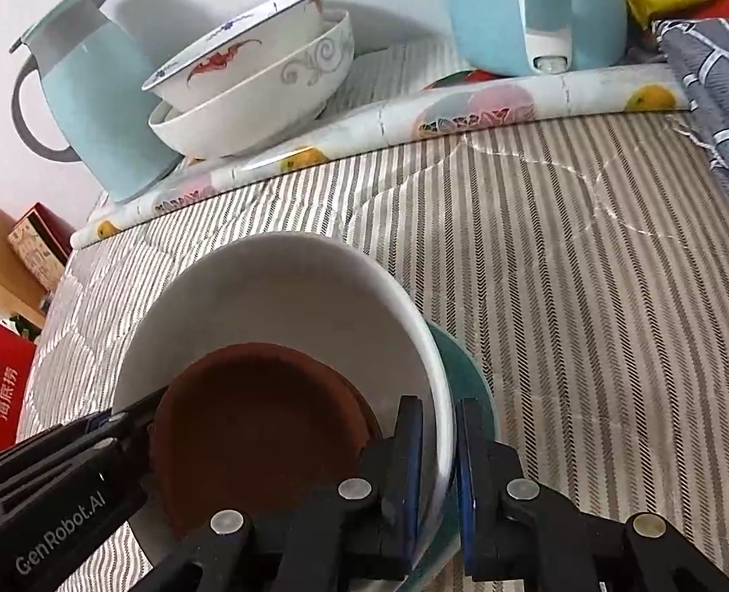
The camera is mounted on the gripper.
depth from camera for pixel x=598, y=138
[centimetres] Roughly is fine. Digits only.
22
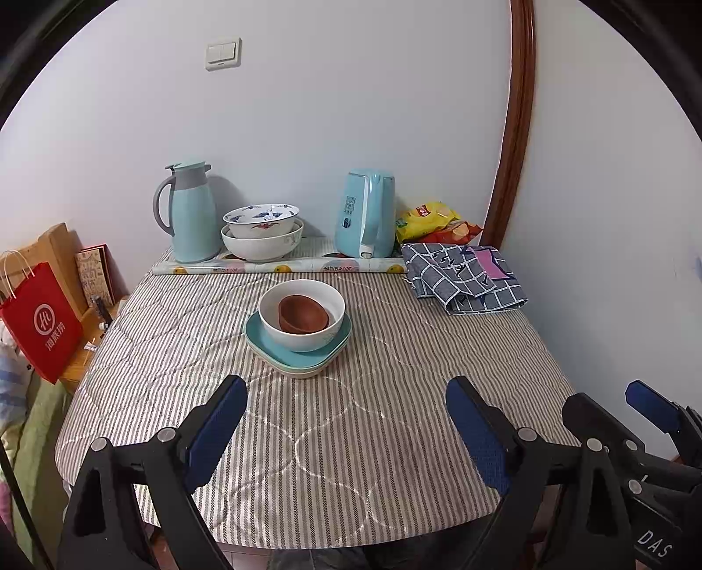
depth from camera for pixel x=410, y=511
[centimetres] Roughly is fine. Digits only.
23
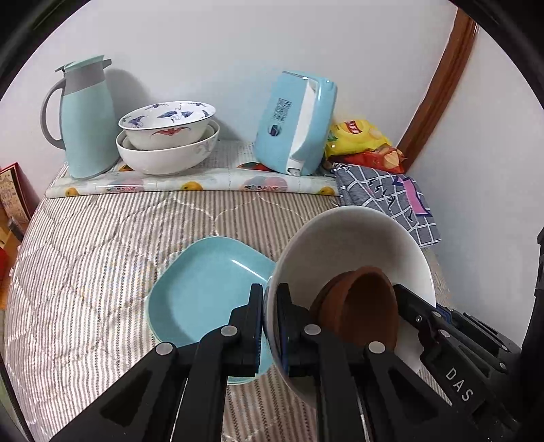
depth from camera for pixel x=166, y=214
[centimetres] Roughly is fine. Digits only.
29
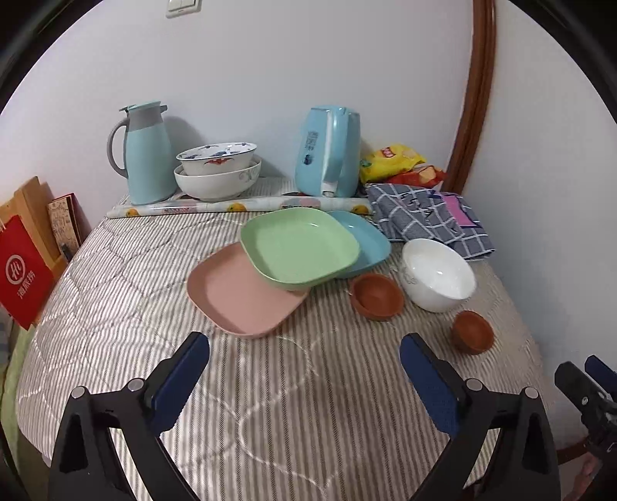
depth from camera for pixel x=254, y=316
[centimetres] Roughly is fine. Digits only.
28
